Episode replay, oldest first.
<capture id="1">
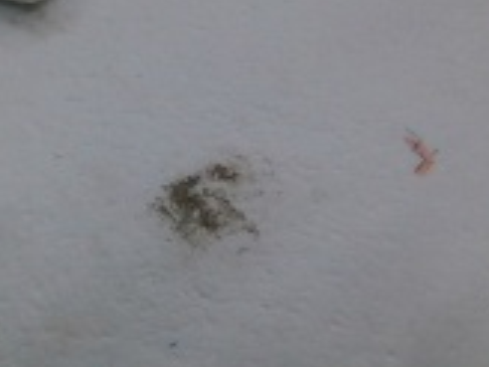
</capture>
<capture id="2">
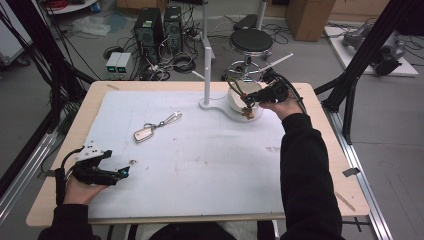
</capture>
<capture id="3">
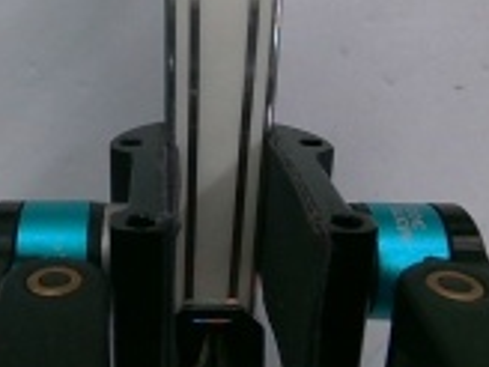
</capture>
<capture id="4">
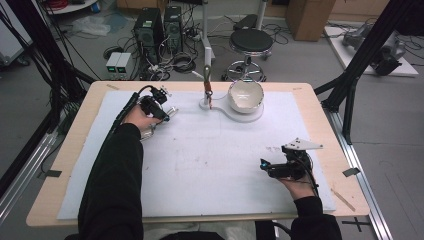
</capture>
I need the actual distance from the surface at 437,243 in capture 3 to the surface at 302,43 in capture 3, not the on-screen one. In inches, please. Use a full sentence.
The estimated distance from the surface at 302,43 in capture 3 to the surface at 437,243 in capture 3 is 2.4 inches.
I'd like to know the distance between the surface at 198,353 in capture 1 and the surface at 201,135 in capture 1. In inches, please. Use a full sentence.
The distance from the surface at 198,353 in capture 1 to the surface at 201,135 in capture 1 is 2.1 inches.
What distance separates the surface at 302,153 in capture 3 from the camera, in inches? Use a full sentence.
The range from the camera to the surface at 302,153 in capture 3 is 3.6 inches.
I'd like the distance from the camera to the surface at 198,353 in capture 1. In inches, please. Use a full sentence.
The surface at 198,353 in capture 1 lies at roughly 5.2 inches from the camera.
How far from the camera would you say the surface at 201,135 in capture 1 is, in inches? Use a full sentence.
From where the picture was taken, the surface at 201,135 in capture 1 is about 6.3 inches away.
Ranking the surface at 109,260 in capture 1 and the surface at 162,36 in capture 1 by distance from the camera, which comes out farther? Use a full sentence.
Measured from the camera, the farther of the surface at 109,260 in capture 1 and the surface at 162,36 in capture 1 is the surface at 162,36 in capture 1.
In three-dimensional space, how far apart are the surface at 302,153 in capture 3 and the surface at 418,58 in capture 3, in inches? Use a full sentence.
The vector from the surface at 302,153 in capture 3 to the surface at 418,58 in capture 3 has a length of 2.0 inches.
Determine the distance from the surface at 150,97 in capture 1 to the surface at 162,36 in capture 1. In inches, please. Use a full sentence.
The real-world distance between the surface at 150,97 in capture 1 and the surface at 162,36 in capture 1 is approximately 0.8 inches.
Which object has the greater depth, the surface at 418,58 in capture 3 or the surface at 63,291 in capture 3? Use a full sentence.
Comparing how far the surface at 418,58 in capture 3 and the surface at 63,291 in capture 3 are from the camera, the farther is the surface at 418,58 in capture 3.
